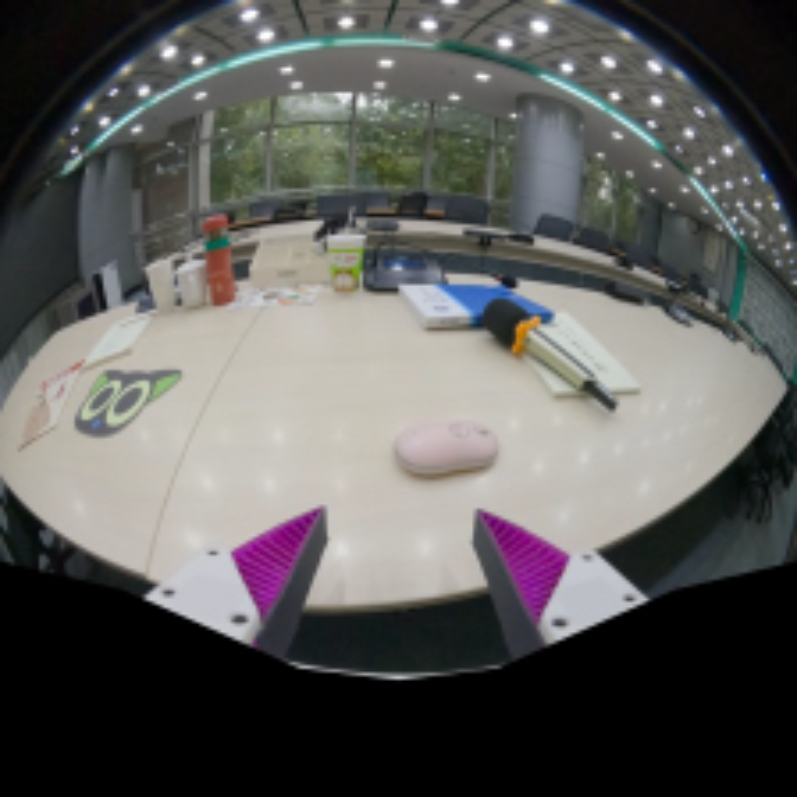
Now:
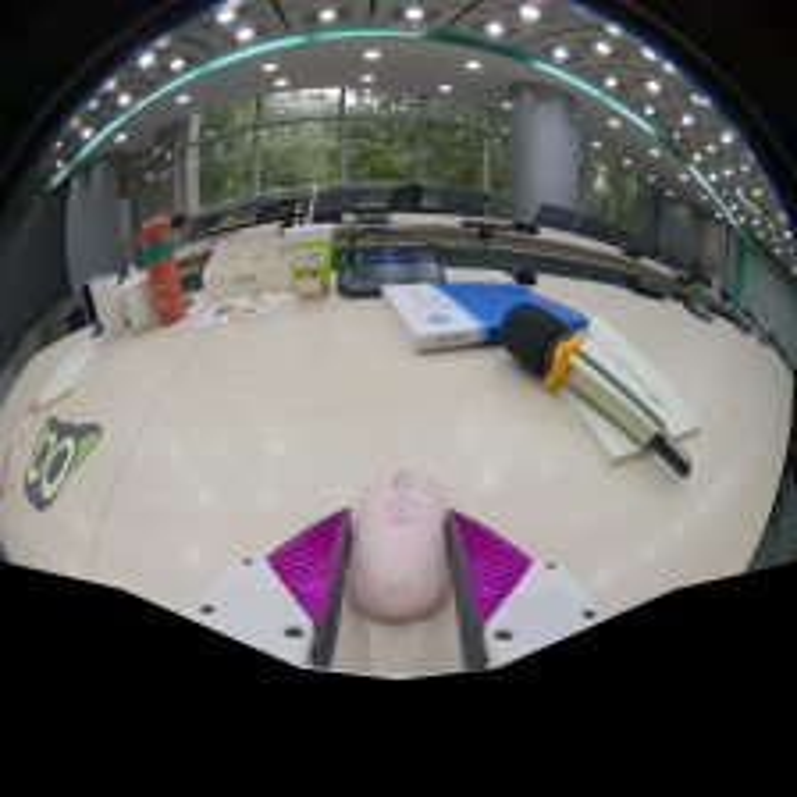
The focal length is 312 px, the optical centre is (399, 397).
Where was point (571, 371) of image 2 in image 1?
[528, 342]
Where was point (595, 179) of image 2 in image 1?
[599, 190]
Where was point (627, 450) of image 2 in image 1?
[566, 390]
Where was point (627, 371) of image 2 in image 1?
[579, 348]
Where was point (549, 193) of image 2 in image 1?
[550, 204]
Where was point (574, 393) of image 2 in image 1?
[532, 357]
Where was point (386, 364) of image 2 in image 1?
[404, 336]
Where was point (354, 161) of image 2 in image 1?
[361, 164]
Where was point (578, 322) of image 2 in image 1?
[545, 314]
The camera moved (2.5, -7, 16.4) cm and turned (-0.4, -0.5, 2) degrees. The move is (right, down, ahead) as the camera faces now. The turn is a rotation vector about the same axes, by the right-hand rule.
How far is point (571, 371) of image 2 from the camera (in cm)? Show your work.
Same point in image 1: (528, 342)
Lens distortion: too large to triangulate
Depth by eye ≈ 28.8 cm
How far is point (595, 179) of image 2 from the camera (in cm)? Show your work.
Same point in image 1: (599, 190)
Lens distortion: too large to triangulate
Depth by eye ≈ 398.5 cm
